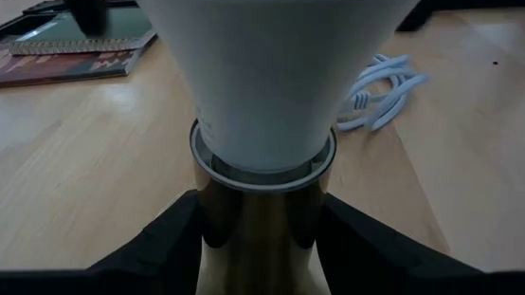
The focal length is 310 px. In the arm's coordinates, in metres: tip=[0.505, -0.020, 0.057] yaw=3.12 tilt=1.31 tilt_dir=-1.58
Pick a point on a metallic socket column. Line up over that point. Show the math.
Metallic socket column: at (262, 234)
Spot straight below the gripper: (258, 284)
Gap right in the picture ≈ -0.001 m
Gap up in the picture ≈ -0.022 m (as if seen from straight overhead; perspective puts the point's pixel above the landing spot)
Picture right, in the arm's axes = (cos(yaw), sin(yaw)) = (cos(3.12), sin(3.12)) = (-1.000, 0.022)
Picture up, in the arm's axes = (-sin(yaw), cos(yaw)) = (-0.022, -1.000)
Move = gap right × picture right + gap up × picture up = -0.001 × (-1.000, 0.022) + (-0.022) × (-0.022, -1.000) = (0.001, 0.022) m
Goal = tip + move = (0.505, -0.020) + (0.001, 0.022) = (0.506, 0.002) m
Distance to move = √(0.001² + 0.022²) = 0.022 m
Lined up before the move (within 0.02 m)? 0.022 ≥ 0.02, so no
